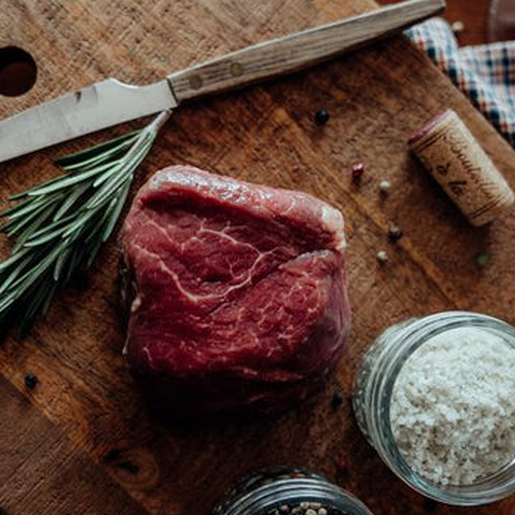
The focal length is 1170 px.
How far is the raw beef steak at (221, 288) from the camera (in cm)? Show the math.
Edge pixels: (198, 167), (198, 411)
Real size ≈ 8.9 cm
Size in pixels = 411 − 167 = 244 px
Depth = focal length × real size ÷ size in pixels = 1170 × 8.9 ÷ 244 = 42.7 cm
